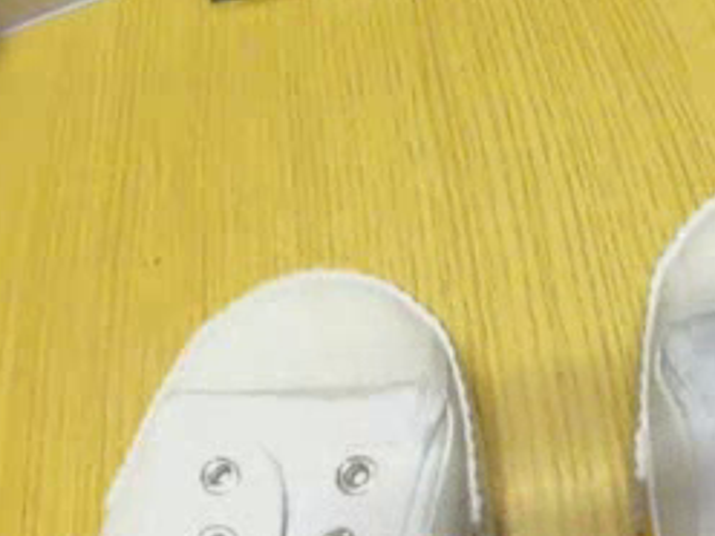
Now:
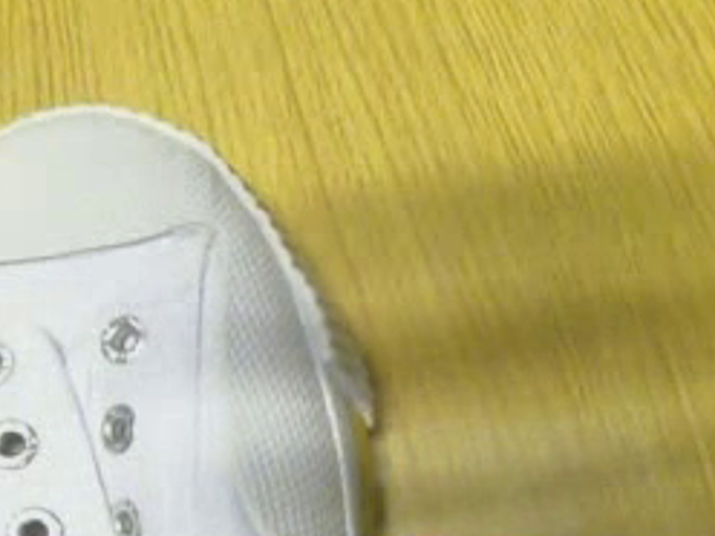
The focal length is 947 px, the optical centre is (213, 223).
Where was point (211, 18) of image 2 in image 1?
out of view
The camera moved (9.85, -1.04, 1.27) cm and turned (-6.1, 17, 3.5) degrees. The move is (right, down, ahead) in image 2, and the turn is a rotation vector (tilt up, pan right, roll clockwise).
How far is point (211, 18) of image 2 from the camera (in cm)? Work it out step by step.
In image 1: out of view, so can't triangulate
Estimated depth ≈ 25.4 cm
